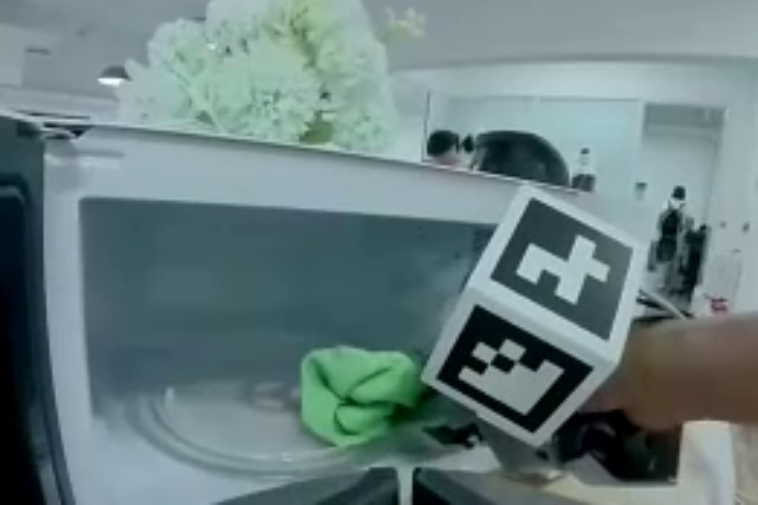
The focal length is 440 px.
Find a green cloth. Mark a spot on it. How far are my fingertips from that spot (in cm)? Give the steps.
Where the fingertips would meet: at (426, 449), depth ≈ 11.0 cm
Green cloth: at (355, 393), depth ≈ 27.5 cm
Ahead = object depth − fingertip depth = 27.5 − 11.0 = 16.5 cm
Right of the fingertips ≈ -3.4 cm
Down from the fingertips ≈ 4.1 cm
Total distance = √(ahead² + right² + down²) = √(16.5² + (-3.4)² + 4.1²) = 17.3 cm
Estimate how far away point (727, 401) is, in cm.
16.7
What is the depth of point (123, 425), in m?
0.281
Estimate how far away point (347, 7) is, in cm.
24.7
